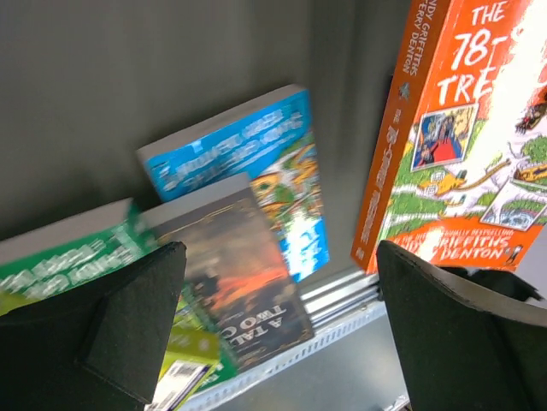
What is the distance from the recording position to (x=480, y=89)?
18.4 cm

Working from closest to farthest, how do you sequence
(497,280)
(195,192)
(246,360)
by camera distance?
(195,192) → (246,360) → (497,280)

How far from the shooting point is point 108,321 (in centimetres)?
8.5

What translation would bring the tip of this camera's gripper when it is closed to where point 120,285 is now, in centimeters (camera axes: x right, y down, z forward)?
(-4.6, 0.3, -5.5)

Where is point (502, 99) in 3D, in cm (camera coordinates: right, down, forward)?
(12.9, -6.1, 19.1)

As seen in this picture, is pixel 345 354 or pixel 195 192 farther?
pixel 345 354

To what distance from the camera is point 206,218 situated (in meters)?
0.224

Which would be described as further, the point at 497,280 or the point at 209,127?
the point at 497,280

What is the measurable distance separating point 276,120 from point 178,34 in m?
0.087

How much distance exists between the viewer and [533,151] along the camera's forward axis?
0.214 m

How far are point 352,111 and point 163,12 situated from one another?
18.7cm

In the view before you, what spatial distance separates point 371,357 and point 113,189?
0.566m

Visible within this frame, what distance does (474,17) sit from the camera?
0.524 ft

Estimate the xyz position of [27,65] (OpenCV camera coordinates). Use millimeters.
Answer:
(-134, -75, 177)

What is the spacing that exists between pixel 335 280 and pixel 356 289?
0.059 meters

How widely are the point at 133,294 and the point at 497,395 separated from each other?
9.5 centimetres

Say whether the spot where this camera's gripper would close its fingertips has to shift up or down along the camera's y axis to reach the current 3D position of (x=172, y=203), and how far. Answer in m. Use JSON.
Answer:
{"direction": "up", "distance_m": 0.021}

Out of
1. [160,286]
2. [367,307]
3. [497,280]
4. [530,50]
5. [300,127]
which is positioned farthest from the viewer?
[367,307]

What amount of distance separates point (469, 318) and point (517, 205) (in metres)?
0.211

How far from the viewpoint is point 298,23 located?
0.250m

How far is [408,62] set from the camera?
0.598 feet

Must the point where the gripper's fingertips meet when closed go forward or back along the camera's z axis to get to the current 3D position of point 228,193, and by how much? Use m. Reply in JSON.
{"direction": "forward", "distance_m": 0.070}

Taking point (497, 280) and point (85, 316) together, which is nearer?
point (85, 316)

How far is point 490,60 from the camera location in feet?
0.574

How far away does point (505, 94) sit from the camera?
0.619 ft

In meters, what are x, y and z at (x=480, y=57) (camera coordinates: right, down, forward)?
(0.106, -0.078, 0.173)

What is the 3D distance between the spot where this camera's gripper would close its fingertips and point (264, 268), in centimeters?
12.3
